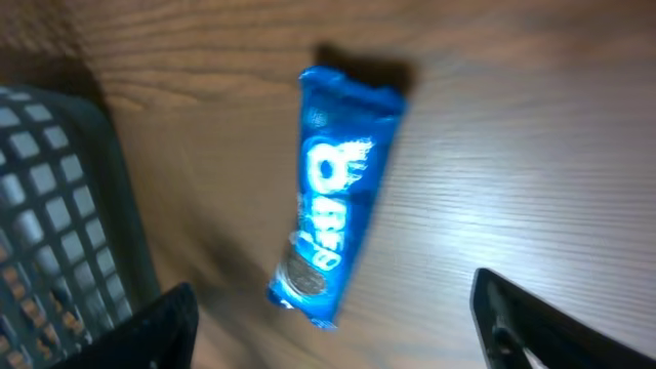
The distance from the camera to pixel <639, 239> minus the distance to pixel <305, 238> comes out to -57 mm.
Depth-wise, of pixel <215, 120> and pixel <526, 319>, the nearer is pixel <526, 319>.
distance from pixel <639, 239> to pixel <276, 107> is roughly 204 mm
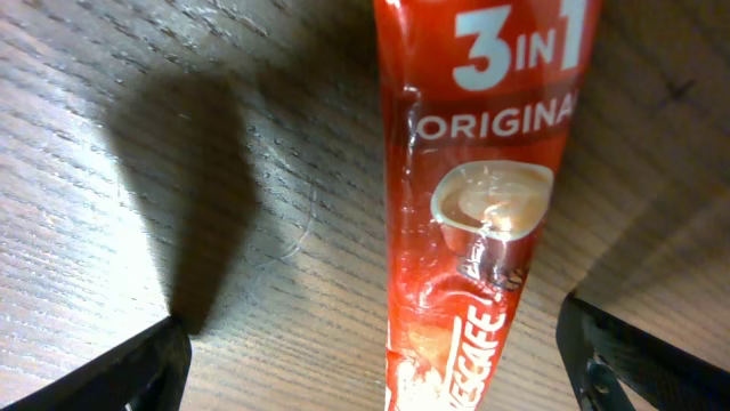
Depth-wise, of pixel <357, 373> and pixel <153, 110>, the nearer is pixel <153, 110>.
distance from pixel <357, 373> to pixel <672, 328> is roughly 89 mm
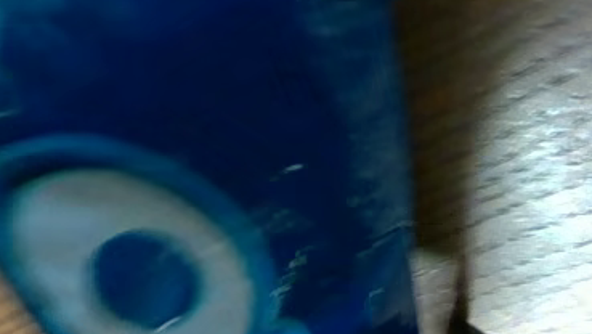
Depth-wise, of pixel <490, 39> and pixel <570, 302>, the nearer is pixel <490, 39>.
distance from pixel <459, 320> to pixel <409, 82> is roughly 49 mm
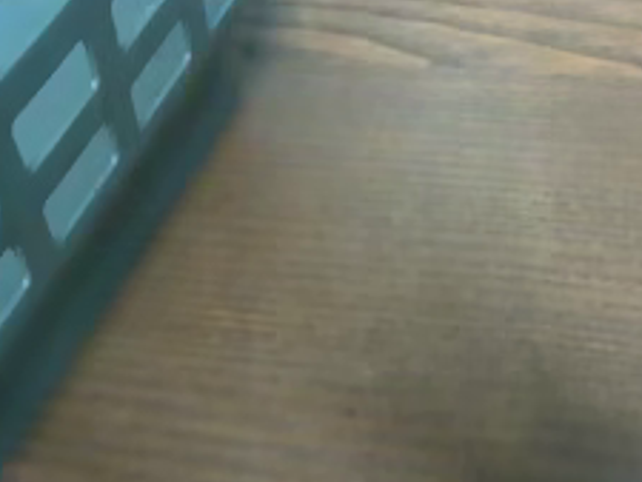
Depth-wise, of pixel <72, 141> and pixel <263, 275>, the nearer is pixel <72, 141>.
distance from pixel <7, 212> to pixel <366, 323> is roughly 93 mm
